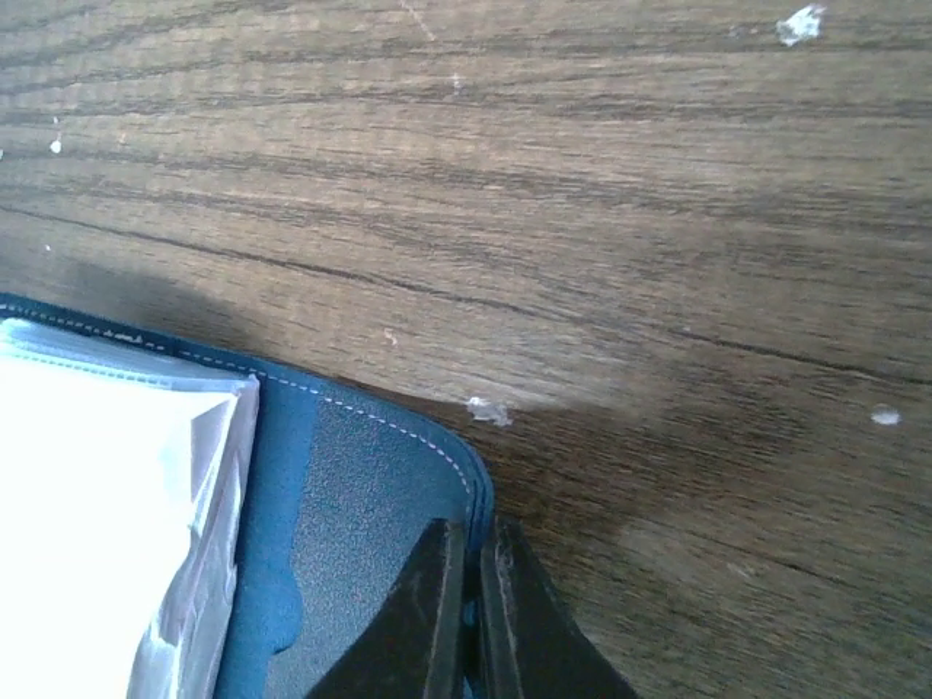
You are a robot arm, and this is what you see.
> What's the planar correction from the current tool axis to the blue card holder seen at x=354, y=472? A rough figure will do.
left 24 millimeters, up 1 millimeter
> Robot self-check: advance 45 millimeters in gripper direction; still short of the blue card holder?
no
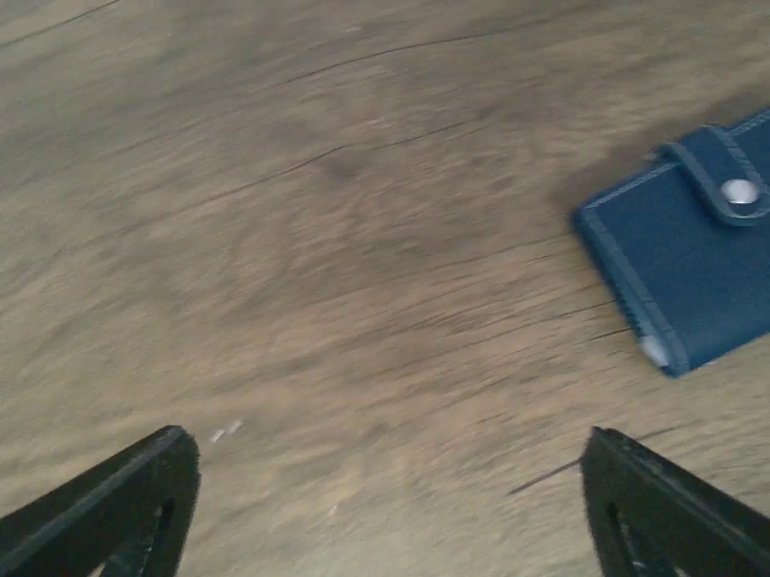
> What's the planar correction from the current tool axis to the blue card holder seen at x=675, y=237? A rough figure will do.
right 107 millimeters, up 15 millimeters
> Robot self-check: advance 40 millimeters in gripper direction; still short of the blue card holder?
yes
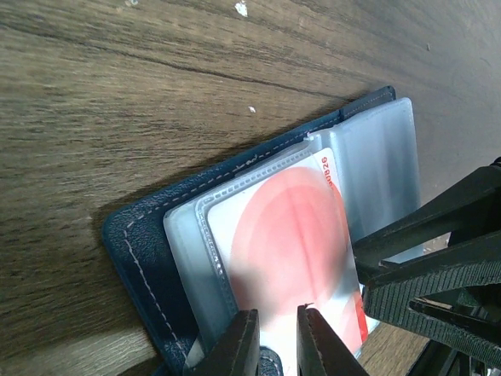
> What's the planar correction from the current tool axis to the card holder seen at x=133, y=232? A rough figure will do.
left 33 millimeters, up 35 millimeters
